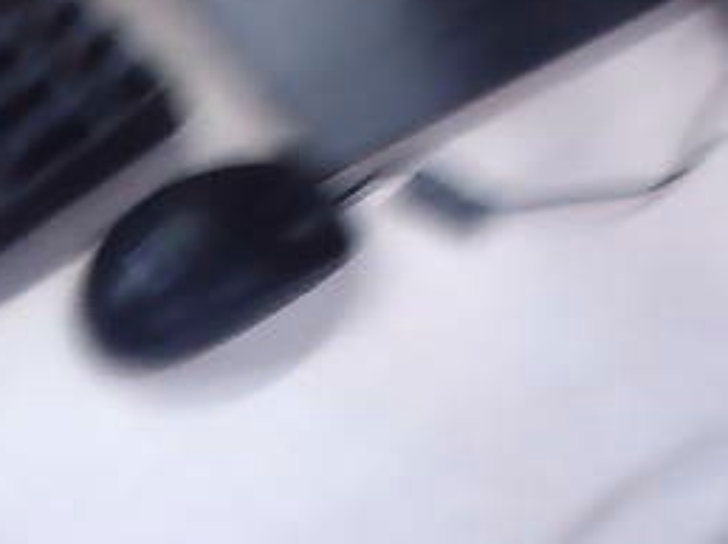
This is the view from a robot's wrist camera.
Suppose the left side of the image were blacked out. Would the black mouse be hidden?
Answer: Yes.
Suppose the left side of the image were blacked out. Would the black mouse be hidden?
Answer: Yes.
